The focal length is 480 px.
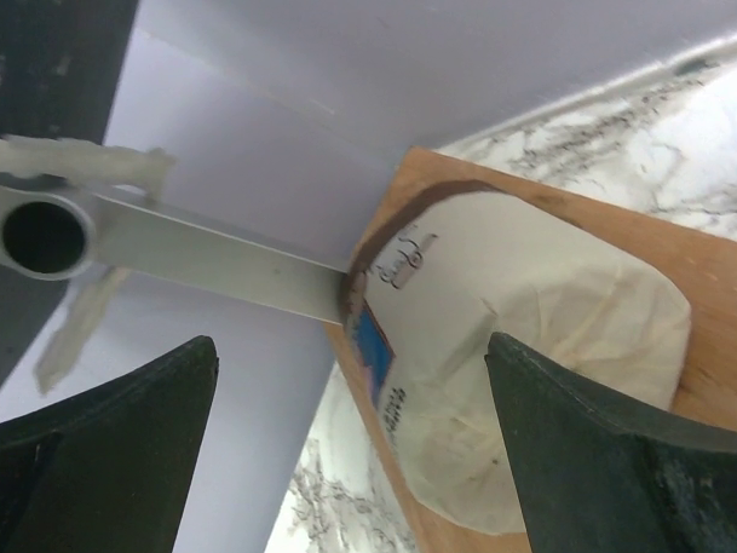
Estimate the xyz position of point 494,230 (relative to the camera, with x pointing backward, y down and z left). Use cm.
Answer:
(-17.9, -1.7, -4.7)

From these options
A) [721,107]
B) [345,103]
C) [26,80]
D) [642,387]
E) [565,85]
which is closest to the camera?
[642,387]

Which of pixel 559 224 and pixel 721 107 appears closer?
pixel 559 224

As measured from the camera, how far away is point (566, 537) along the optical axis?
0.09 metres

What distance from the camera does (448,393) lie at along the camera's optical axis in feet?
0.48

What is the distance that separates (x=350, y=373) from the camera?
441 mm

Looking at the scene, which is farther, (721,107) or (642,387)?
(721,107)

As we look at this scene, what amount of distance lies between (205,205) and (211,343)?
14.91 inches

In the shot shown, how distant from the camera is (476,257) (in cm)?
16.8

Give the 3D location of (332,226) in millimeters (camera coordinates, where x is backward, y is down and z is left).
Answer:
(-552, -57, 42)

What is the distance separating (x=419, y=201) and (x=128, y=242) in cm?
13.5

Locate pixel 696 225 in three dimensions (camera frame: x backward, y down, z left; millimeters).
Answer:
(-217, -24, -151)

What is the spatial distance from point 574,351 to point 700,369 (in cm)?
6.7

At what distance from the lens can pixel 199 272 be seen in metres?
0.23

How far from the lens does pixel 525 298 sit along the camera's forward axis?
0.477ft

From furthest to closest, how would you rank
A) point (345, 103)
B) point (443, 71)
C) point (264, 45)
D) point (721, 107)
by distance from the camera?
point (345, 103), point (264, 45), point (443, 71), point (721, 107)

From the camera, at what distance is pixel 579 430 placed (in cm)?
8.5

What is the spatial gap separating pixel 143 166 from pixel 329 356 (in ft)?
1.22

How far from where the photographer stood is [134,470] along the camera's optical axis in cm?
9.7

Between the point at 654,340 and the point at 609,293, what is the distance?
31 millimetres

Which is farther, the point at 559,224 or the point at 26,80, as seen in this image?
the point at 26,80

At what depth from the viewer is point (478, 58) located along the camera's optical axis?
0.35 m

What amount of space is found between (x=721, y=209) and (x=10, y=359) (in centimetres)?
41.1
